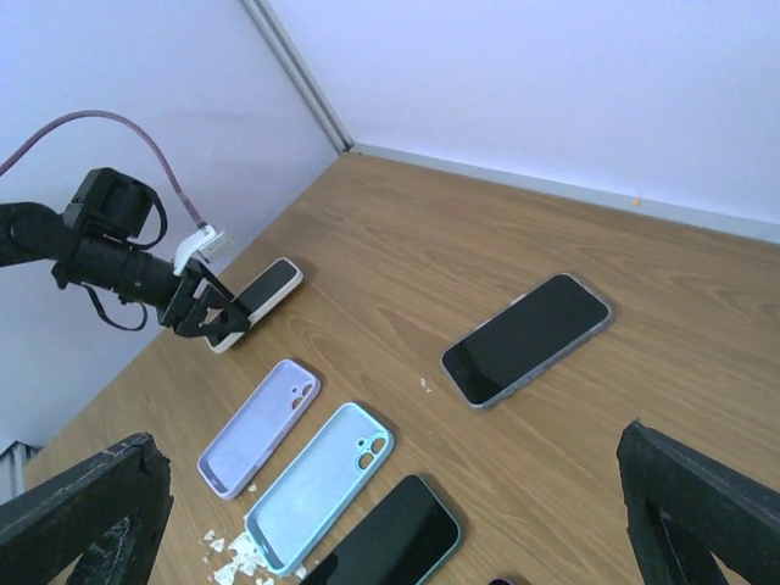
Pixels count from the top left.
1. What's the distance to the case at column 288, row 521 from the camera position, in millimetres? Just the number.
427
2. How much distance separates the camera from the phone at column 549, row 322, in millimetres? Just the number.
427
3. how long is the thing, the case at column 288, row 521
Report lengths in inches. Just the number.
5.9
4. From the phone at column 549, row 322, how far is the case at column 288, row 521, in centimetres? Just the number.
29.5
